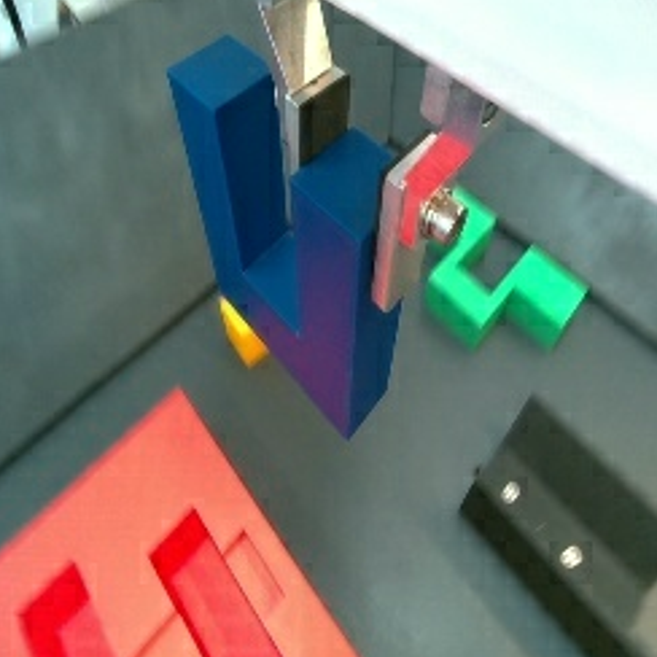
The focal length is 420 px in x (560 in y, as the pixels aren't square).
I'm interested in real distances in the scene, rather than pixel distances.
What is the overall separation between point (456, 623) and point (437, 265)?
0.26 m

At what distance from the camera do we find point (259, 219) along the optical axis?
0.702 ft

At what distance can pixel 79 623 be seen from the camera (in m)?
0.28

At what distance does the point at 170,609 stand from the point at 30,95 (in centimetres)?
31.9

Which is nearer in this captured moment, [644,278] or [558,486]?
[558,486]

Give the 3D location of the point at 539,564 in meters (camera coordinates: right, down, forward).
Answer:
(0.139, 0.116, 0.275)

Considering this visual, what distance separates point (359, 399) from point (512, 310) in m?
0.27

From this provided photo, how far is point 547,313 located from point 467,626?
0.703 ft

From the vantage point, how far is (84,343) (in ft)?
1.19

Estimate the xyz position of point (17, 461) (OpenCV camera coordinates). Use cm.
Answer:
(-25.7, 8.3, 34.3)

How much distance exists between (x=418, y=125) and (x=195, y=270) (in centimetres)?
30.2

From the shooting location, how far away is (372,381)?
0.677ft

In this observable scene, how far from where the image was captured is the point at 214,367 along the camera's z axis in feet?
1.27

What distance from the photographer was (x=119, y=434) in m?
0.35

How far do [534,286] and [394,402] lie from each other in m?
0.16

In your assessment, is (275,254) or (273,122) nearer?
(273,122)

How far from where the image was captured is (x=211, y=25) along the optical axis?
412mm

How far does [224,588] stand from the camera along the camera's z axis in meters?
0.29

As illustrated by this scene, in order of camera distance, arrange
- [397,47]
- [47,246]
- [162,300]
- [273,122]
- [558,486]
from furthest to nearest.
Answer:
[397,47]
[162,300]
[47,246]
[558,486]
[273,122]

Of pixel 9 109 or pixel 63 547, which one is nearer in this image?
pixel 63 547

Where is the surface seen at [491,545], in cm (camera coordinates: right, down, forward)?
(12.1, 12.1, 31.2)

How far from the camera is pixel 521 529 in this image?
0.27m

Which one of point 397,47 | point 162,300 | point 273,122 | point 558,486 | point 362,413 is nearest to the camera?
point 273,122
